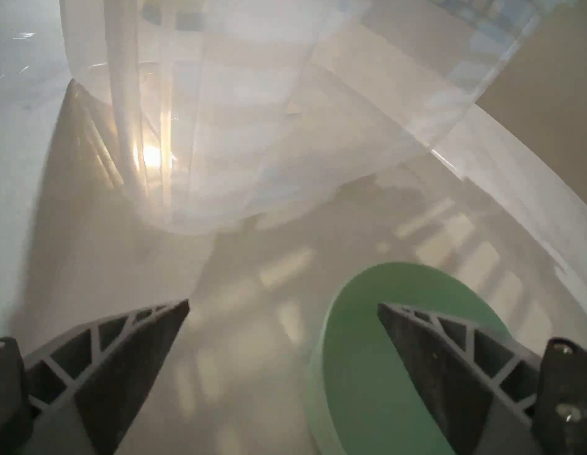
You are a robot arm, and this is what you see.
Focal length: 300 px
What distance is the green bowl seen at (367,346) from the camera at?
It's 166 millimeters away.
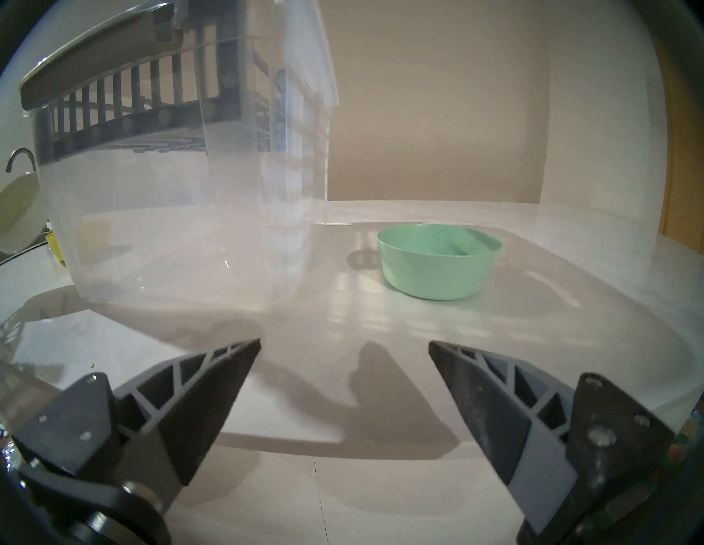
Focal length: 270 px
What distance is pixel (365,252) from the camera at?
It's 366 millimeters away.
